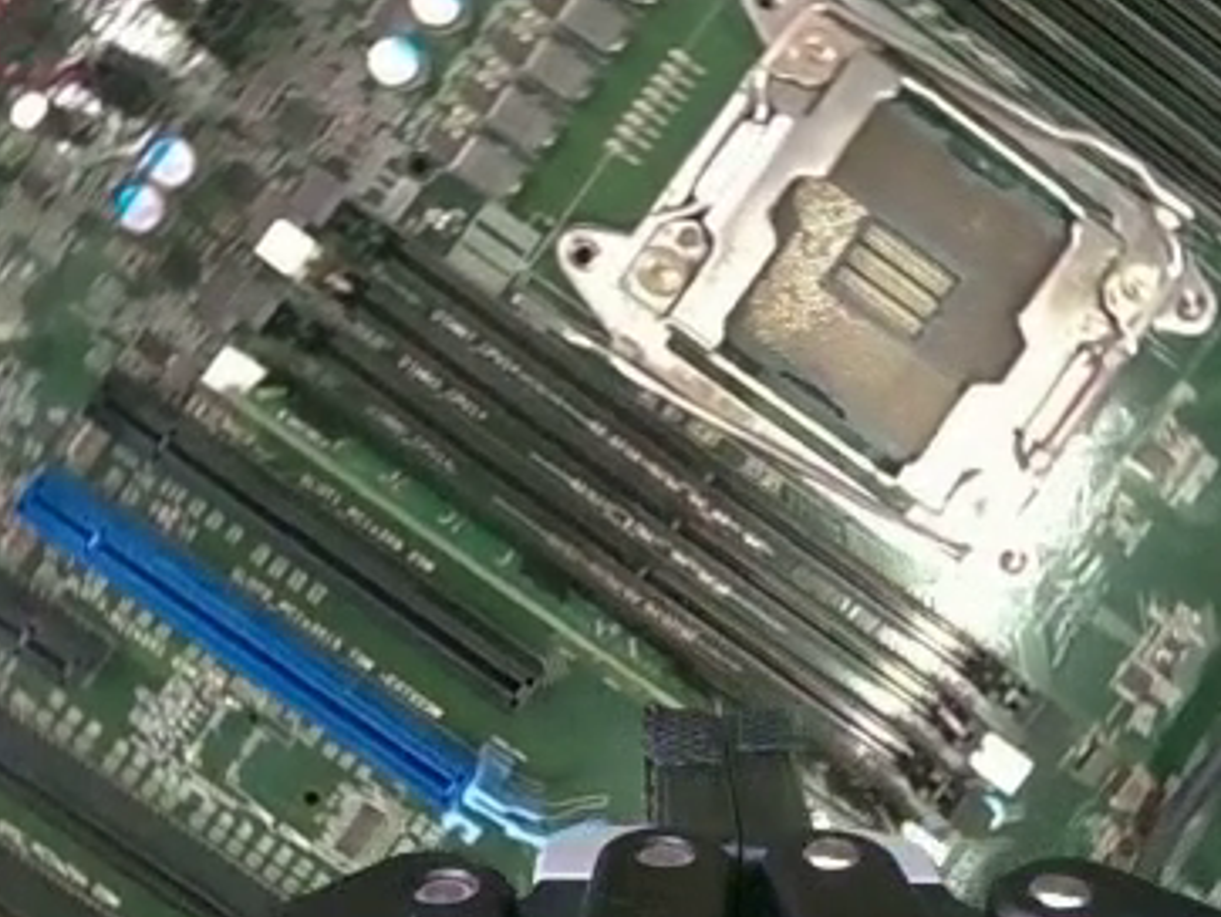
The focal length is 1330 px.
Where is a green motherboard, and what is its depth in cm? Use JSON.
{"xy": [325, 369], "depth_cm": 23.0}
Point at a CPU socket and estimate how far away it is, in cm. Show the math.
Location: (895, 278)
Edges: (777, 461), (1001, 88)
Apparent span = √((1001 − 777)² + (461 − 88)²) = 435 px
Real span ≈ 7.6 cm
Depth = focal length × real span / apparent span = 1330 × 7.6 / 435 = 23.2 cm
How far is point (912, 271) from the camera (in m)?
0.236
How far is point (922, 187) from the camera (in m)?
0.234
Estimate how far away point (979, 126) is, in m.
0.234
